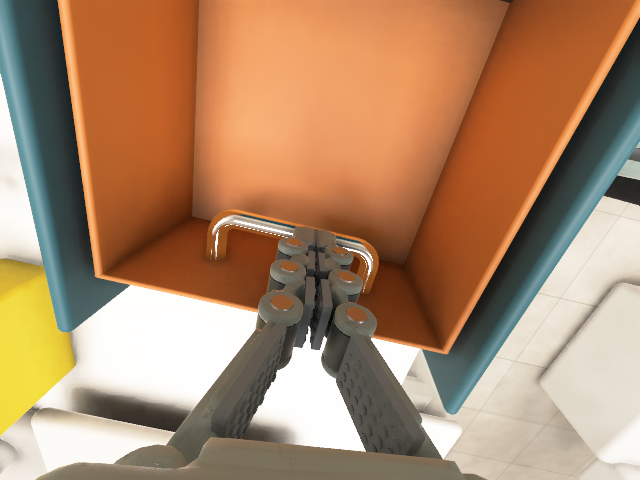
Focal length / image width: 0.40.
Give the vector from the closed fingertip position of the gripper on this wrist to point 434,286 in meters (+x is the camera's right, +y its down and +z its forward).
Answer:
(0.077, 0.019, 0.021)

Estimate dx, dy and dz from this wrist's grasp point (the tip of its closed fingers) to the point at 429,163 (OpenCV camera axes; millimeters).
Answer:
(85, -66, 48)

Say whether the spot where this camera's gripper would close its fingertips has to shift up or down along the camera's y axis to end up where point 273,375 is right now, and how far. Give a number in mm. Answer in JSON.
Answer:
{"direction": "down", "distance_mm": 34}

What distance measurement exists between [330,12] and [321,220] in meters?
0.136

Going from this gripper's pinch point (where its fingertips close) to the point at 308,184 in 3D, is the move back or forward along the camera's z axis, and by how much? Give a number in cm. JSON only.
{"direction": "forward", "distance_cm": 5.9}

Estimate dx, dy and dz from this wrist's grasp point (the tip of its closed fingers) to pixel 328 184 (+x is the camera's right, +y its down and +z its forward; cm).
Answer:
(1.1, -5.3, 5.8)

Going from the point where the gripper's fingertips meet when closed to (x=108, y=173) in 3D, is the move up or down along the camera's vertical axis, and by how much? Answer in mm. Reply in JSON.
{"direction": "up", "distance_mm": 42}

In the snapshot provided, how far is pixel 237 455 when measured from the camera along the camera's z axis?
0.134 feet

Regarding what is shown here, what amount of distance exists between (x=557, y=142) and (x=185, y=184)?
0.709 feet

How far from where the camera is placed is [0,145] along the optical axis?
22.4cm

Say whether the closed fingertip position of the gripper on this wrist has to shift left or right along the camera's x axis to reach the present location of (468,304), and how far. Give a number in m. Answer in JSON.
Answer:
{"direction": "right", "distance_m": 0.078}

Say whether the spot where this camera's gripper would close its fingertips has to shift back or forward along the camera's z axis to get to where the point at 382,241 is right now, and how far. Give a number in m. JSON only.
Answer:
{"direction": "forward", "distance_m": 0.074}

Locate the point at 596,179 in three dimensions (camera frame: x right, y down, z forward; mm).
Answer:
(98, -22, 96)

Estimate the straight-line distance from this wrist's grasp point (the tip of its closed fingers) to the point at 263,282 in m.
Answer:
0.037

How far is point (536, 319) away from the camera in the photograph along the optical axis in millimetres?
1266

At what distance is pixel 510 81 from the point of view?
140mm

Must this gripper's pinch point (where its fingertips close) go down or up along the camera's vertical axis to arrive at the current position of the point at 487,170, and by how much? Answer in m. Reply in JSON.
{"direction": "up", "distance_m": 0.047}

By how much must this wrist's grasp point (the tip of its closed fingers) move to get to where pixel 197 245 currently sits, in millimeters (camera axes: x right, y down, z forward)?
(-80, -6, 36)

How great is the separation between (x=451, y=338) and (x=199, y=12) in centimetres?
24.5

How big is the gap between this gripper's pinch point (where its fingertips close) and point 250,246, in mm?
70
